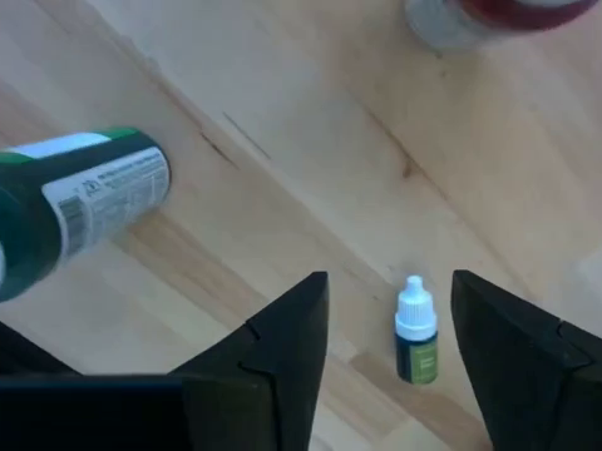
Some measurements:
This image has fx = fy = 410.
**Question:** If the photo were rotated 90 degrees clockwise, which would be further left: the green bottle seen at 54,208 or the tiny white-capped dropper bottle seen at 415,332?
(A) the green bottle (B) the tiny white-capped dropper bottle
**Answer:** B

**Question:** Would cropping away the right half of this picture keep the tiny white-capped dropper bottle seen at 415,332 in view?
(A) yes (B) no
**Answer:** B

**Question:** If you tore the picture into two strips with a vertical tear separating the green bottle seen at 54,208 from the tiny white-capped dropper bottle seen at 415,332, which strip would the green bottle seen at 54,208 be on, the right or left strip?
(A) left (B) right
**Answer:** A

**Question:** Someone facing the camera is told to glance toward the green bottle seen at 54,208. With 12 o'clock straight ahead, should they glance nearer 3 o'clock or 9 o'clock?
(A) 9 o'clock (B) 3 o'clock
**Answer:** B

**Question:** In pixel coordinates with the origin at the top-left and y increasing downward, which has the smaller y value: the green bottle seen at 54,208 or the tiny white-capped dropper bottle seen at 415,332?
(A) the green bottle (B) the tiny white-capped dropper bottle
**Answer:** A

